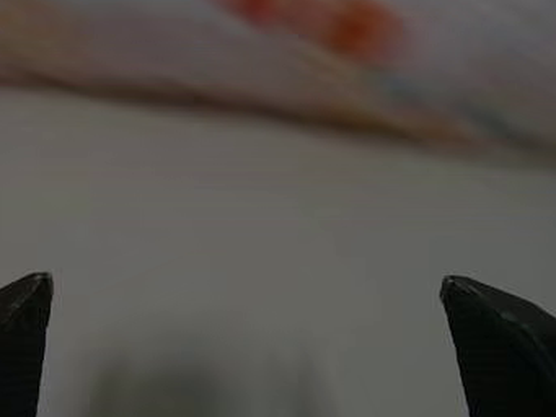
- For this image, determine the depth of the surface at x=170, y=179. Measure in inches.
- Around 12.6 inches.
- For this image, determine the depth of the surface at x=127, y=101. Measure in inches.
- Around 13.4 inches.
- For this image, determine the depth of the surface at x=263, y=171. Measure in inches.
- Around 13.0 inches.
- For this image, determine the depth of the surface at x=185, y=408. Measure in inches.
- Around 10.4 inches.
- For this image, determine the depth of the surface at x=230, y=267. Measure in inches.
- Around 11.8 inches.
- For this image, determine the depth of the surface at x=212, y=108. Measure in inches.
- Around 13.7 inches.
